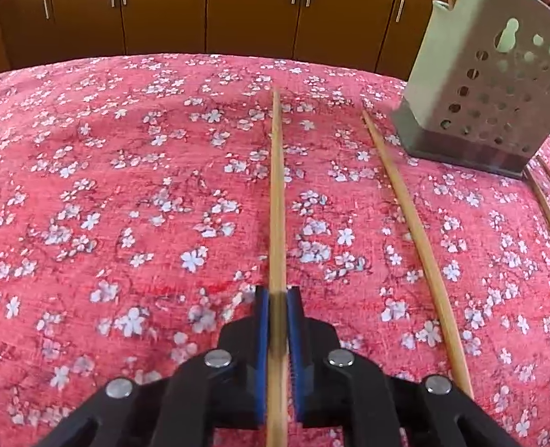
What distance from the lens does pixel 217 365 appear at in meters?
0.073

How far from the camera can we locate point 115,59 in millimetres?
261

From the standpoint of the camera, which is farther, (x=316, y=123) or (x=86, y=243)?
(x=316, y=123)

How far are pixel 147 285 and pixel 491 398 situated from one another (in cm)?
16.5

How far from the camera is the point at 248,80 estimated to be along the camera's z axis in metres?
0.243

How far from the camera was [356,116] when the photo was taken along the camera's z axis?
0.227 meters

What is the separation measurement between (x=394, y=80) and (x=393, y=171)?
0.505 feet

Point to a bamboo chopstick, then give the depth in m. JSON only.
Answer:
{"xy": [276, 193], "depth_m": 0.164}

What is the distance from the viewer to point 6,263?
0.118 metres

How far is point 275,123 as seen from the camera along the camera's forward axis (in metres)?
0.204

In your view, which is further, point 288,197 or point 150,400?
point 288,197

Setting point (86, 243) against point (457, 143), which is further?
point (457, 143)

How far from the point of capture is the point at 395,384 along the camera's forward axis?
0.071m

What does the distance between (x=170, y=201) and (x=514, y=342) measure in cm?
19.7

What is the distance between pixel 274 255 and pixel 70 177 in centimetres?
12.9

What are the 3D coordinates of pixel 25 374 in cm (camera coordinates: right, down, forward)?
(-10.3, 6.3, 8.9)

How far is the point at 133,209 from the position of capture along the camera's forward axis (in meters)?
0.149

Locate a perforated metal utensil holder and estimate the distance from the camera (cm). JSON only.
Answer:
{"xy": [498, 100], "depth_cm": 16.4}

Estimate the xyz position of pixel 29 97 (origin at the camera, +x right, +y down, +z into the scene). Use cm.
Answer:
(-22.9, -11.7, 21.3)
